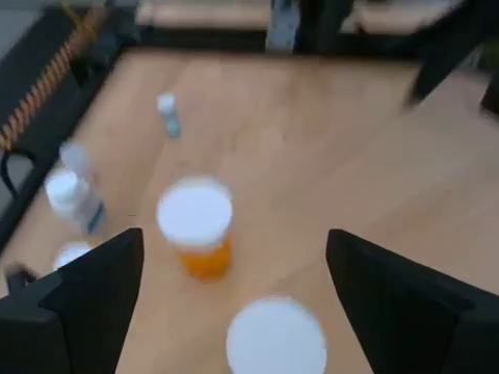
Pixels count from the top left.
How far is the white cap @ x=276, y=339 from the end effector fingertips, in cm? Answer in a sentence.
Measured at the fingertips, my distance to the white cap @ x=276, y=339 is 6.5 cm.

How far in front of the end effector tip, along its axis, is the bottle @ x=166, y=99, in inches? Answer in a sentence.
The bottle @ x=166, y=99 lies ahead of the gripper tips, along the gripper axis, by 15.7 in.

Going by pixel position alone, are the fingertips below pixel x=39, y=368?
No.

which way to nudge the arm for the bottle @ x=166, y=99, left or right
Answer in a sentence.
To line up with the bottle @ x=166, y=99, the gripper must shift left.

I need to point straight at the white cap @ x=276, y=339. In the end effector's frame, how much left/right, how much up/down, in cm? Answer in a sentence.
The in-plane displacement from the gripper axis to the white cap @ x=276, y=339 amounts to 2.1 cm to the right and 5.8 cm down.

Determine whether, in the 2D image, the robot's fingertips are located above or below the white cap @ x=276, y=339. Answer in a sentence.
In the 2D image, the robot's fingertips are above the white cap @ x=276, y=339.

